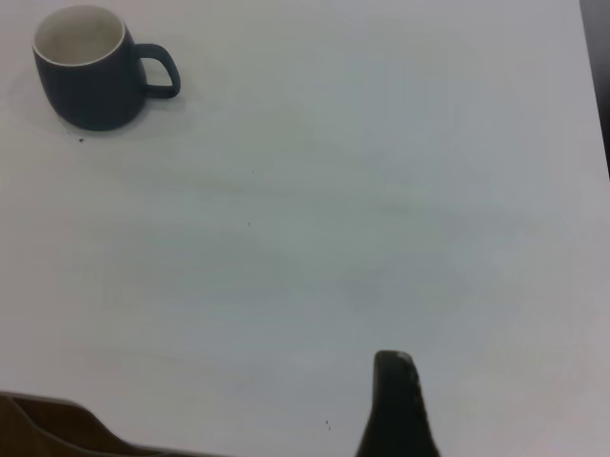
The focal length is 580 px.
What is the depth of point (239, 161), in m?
0.565
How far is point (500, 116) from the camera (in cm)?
60.0
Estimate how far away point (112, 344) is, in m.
0.477
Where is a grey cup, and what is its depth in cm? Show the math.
Location: (91, 86)
Edges: (45, 94), (135, 42)
Apparent size = sqrt((135 - 45)^2 + (94 - 42)^2) = 104 px
True size ≈ 9.9 cm
Depth = focal length * true size / apparent size = 580 * 9.9 / 104 = 55.2 cm
